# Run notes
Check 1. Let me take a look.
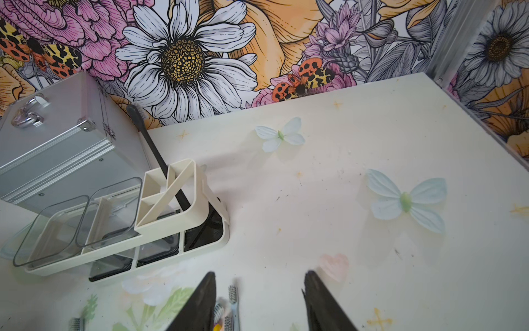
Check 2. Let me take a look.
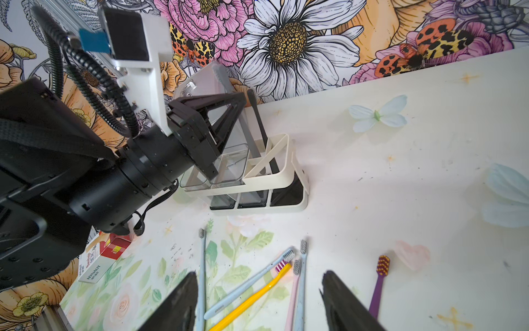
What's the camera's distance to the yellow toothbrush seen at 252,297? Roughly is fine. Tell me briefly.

Estimated at 297 mm.

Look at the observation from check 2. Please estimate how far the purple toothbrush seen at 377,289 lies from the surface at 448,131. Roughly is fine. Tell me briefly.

approx 263 mm

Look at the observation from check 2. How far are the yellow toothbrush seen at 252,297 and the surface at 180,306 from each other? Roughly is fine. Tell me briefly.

About 263 mm apart.

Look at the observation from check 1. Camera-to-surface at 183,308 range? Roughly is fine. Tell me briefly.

70 mm or so.

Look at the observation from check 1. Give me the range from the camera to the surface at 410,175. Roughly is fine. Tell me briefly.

Close to 297 mm.

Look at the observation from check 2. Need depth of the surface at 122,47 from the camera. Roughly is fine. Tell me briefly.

The depth is 139 mm.

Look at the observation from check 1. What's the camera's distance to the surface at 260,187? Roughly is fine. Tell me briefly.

Estimated at 339 mm.

